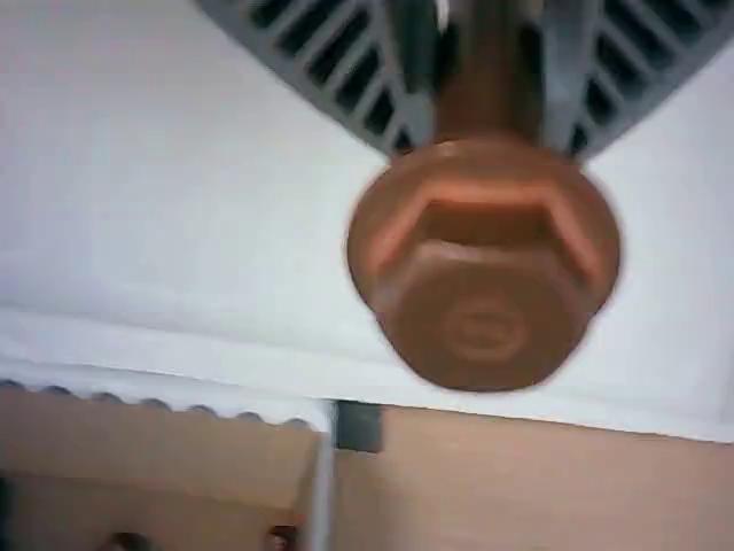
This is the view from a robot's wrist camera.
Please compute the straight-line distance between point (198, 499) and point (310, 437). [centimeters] About 6.3 cm
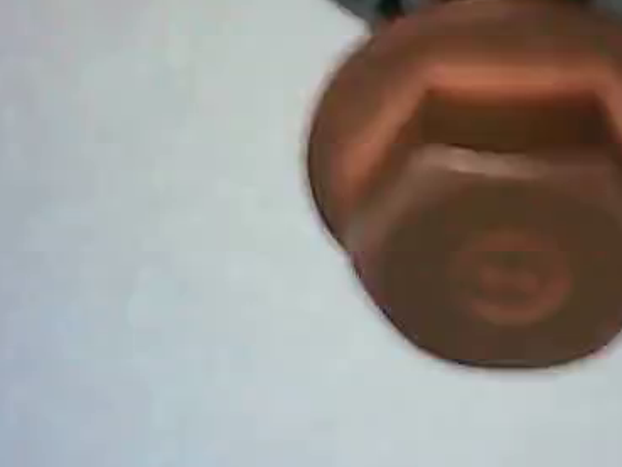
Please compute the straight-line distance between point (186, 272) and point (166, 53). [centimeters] About 7.9 cm
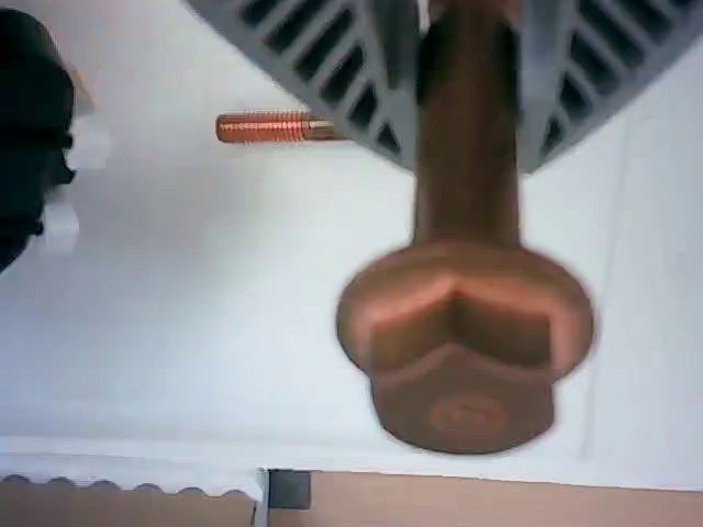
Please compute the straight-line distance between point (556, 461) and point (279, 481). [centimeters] About 15.2 cm
